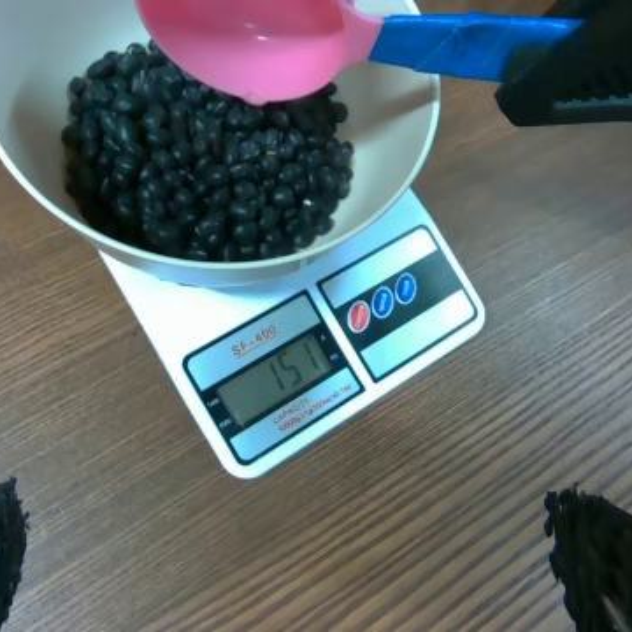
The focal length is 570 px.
Along the approach direction, how far must the gripper still advance to reach the white scale located at 443,325? Tell me briefly.
Around 183 mm to go.
To point directly at the white bowl located at 18,106, which way does the arm need to shift in the wrist camera view, upward or downward? Tell me briefly.
Up, in its own frame.
tcp to the white bowl located at 18,106 along the approach axis, how far
Tell me briefly.
159 mm in the pointing direction.
Where does the white bowl located at 18,106 sit laterally compared with the fingertips? Tell me briefly.
Probably 108 mm to the left.
How far must I translate sideways so my jaws align with the white scale located at 443,325? Tell me briefly.
Best guess: 70 mm to the right.
